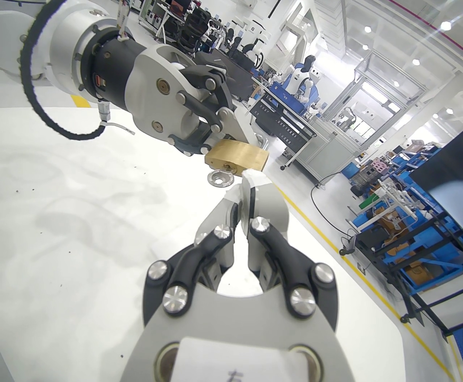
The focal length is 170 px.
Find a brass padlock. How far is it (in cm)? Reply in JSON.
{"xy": [237, 156], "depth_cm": 17.2}
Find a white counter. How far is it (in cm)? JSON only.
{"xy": [72, 224], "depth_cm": 23.8}
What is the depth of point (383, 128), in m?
2.539
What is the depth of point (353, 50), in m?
4.911
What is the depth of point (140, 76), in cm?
15.8
